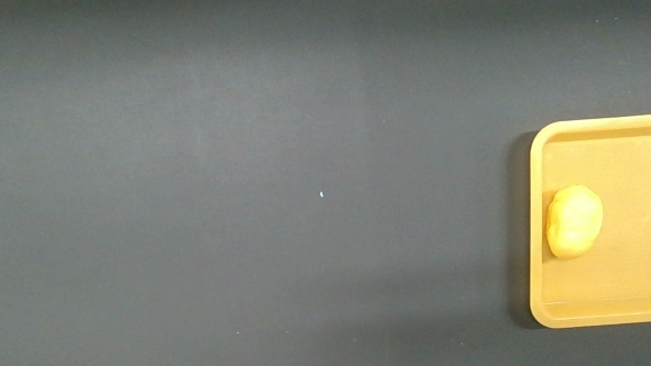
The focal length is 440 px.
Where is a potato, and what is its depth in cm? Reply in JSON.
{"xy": [575, 219], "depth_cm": 50.9}
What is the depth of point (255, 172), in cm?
55.6
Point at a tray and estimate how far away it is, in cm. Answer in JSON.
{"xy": [627, 275], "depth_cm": 56.7}
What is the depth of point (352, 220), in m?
0.564
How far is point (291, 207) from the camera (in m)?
0.562
